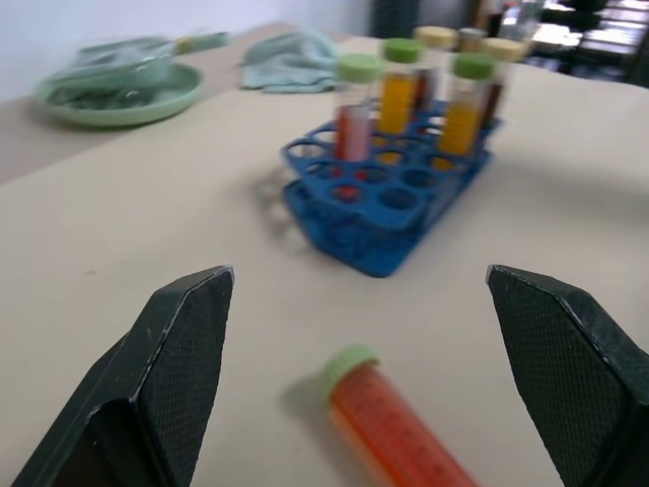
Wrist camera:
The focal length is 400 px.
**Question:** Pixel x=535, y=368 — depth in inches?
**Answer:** Around 3.2 in.

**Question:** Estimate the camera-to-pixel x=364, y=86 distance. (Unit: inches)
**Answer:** Estimated at 11.1 in.

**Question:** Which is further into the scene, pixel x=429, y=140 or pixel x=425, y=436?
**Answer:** That would be pixel x=429, y=140.

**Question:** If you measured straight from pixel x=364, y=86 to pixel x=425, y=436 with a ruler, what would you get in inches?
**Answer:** About 8.8 in.

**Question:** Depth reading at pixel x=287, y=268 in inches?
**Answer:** It's roughly 11.2 in from the lens.

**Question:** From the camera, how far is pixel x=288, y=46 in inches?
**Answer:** That's 23.8 in.

